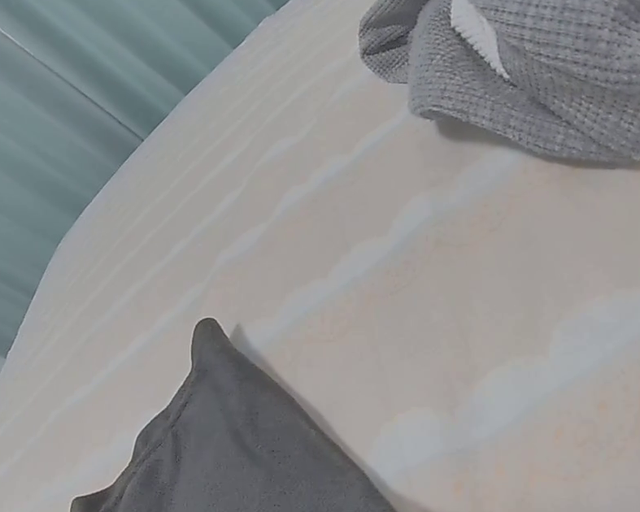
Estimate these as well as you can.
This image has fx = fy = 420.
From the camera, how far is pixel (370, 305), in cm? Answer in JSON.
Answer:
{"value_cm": 14.2}
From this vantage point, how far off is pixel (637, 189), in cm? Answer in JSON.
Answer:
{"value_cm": 10.1}
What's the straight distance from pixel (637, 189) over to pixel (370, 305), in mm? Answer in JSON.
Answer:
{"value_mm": 89}
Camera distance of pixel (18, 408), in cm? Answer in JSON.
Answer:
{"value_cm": 47.6}
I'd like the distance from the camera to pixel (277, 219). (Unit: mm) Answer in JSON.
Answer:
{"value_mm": 229}
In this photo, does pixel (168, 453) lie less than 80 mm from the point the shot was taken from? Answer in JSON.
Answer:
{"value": false}
